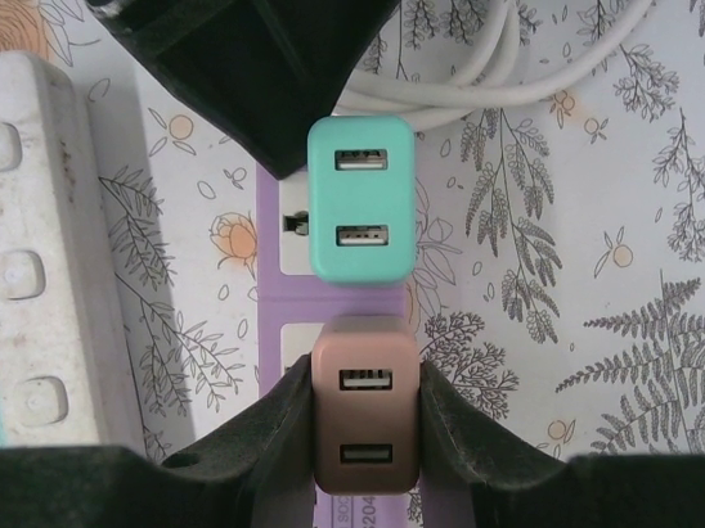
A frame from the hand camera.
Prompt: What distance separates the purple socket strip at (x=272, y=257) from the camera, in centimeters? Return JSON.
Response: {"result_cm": 16.5}

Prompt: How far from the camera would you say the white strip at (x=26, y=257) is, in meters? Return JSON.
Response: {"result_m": 0.161}

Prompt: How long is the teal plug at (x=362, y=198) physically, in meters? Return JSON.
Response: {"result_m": 0.040}

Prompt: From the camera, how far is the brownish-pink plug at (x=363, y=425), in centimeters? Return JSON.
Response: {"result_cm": 9.3}

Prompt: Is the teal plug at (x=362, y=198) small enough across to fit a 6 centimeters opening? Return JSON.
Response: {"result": true}

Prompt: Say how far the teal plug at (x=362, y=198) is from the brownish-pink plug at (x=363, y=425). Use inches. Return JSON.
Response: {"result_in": 2.2}

